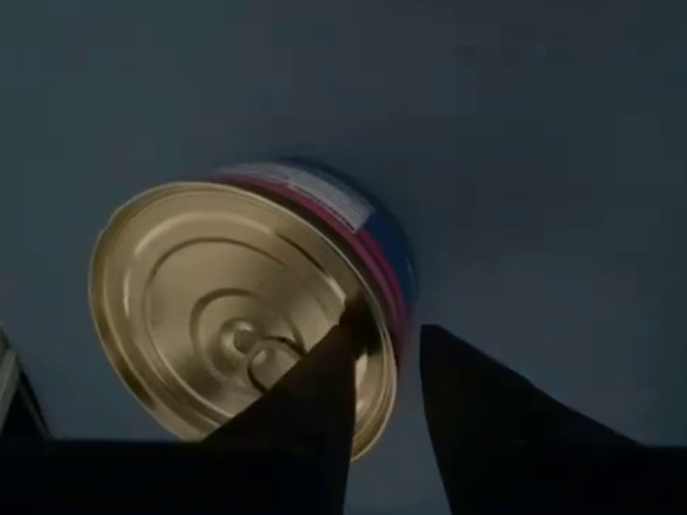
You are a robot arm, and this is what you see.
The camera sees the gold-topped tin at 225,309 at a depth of 115 mm.
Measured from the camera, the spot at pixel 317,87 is 127 mm away.
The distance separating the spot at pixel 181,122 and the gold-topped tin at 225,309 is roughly 67 mm.
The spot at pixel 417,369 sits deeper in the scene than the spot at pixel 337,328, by 57 mm.
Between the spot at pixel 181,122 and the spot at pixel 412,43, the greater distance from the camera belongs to the spot at pixel 181,122.
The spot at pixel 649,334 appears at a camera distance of 124 mm.
